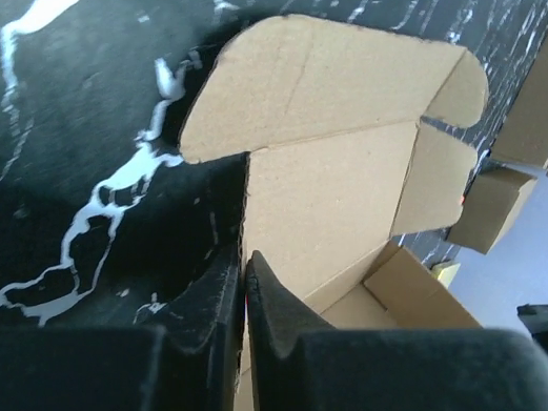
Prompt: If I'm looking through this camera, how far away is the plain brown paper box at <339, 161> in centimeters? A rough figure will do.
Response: 21 centimeters

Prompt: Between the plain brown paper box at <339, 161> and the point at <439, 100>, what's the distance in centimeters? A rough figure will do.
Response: 10 centimeters

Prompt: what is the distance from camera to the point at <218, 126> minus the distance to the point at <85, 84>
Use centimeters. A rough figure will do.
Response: 3 centimeters

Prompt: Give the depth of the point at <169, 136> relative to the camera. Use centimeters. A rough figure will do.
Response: 12 centimeters

